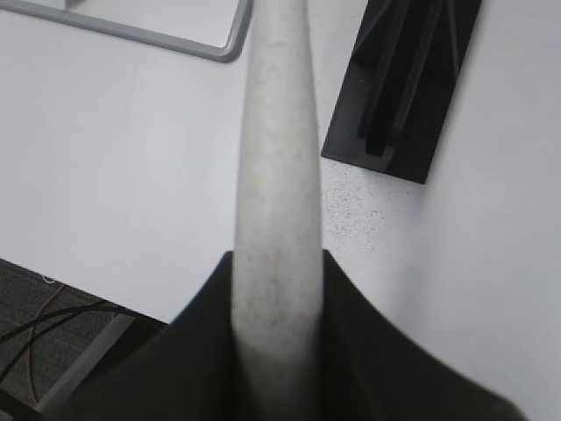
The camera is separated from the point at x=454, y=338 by 301 millimetres.
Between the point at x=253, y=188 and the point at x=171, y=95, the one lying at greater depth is the point at x=171, y=95.
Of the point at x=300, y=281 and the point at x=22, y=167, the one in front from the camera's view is the point at x=300, y=281.
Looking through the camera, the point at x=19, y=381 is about 1333 millimetres away.
